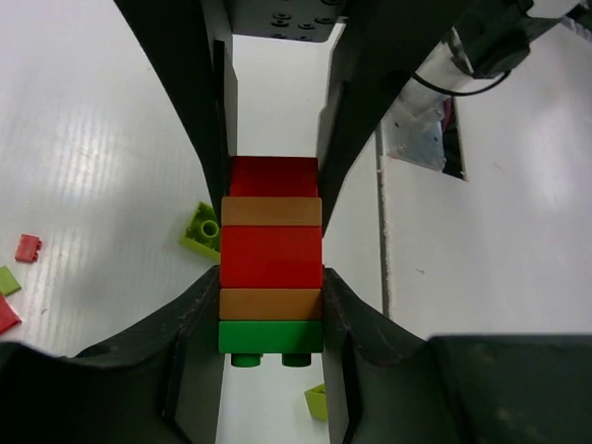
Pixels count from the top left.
| measured depth of the spot at pixel 190,293 | 11.5 cm |
| the spot at pixel 159,363 depth | 6.9 cm |
| closer to camera (the spot at pixel 318,181 vs the spot at pixel 340,294) | the spot at pixel 340,294 |
| camera-to-spot at pixel 259,298 distance | 12.1 cm |
